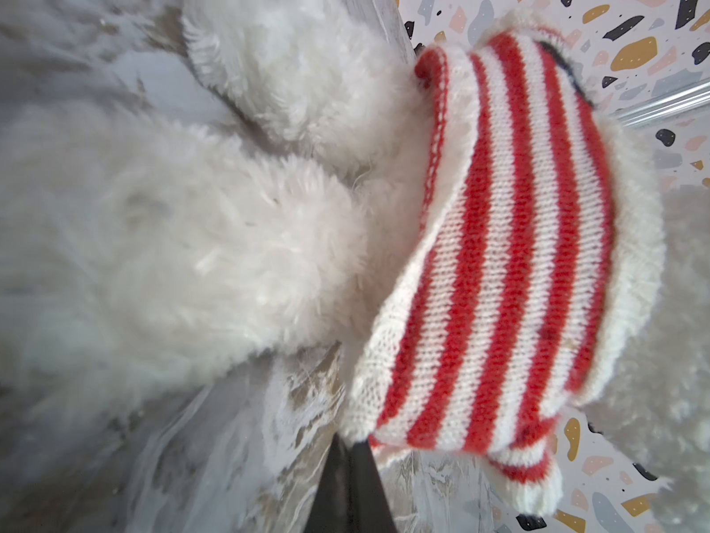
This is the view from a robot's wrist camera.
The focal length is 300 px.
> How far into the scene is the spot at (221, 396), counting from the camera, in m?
about 0.115 m
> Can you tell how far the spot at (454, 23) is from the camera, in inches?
about 20.7 in
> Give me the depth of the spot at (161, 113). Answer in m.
about 0.116 m
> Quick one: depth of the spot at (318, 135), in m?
about 0.128 m
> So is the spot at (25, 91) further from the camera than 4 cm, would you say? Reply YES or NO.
YES
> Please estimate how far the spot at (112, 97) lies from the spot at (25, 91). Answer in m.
about 0.023 m
